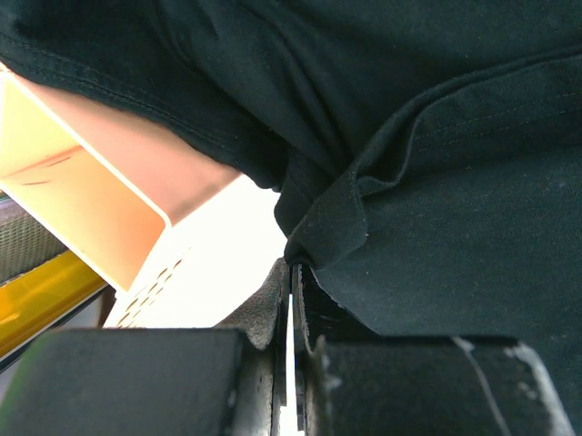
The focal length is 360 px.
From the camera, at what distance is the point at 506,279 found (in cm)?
16.0

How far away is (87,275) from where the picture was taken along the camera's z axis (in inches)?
6.74

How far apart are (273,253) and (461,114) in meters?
0.139

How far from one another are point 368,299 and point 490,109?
10.4 cm

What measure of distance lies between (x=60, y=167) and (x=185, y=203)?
9.0 centimetres

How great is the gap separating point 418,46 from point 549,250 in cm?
10.2

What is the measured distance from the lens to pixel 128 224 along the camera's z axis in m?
0.184

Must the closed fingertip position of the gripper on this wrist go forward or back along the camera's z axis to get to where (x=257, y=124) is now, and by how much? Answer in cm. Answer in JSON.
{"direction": "forward", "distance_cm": 2.1}

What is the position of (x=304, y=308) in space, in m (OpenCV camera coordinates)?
(0.002, 0.022, 0.089)

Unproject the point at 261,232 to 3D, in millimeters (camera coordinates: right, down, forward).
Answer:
(-22, 8, 230)

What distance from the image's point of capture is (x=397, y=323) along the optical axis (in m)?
0.188

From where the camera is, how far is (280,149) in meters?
0.175

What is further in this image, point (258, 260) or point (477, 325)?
point (258, 260)

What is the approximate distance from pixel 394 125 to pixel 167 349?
0.140m

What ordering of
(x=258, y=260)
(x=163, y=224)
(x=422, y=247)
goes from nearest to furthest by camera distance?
(x=422, y=247) < (x=163, y=224) < (x=258, y=260)

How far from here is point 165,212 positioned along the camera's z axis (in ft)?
0.426

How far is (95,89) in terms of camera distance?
13.1 cm

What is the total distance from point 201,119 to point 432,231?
0.114 meters

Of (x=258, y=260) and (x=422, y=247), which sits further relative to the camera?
(x=258, y=260)

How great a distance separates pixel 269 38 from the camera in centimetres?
15.8

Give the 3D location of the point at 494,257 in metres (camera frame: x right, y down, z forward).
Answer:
(0.088, 0.017, 0.157)

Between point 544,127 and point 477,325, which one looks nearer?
point 544,127

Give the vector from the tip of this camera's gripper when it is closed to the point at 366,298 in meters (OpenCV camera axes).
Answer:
(0.038, 0.022, 0.034)

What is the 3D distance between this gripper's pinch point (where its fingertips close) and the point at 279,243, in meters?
0.080

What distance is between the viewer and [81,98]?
0.135m

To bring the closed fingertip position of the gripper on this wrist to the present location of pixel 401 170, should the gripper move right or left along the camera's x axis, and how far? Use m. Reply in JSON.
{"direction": "right", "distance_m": 0.047}

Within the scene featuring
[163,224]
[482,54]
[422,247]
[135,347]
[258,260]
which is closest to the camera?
[135,347]
